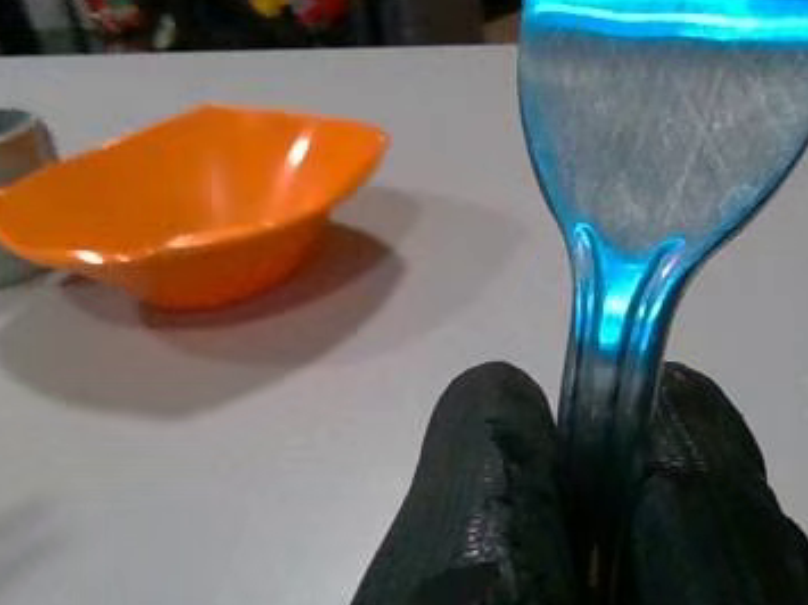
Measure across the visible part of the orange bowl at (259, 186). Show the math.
Physical size ≈ 16.5 cm
Endpoints: (54, 268), (384, 138)
Size in pixels = √((384 - 54)² + (268 - 138)²) = 355 px
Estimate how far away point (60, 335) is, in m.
0.435
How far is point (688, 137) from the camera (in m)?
0.099
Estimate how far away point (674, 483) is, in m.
0.074
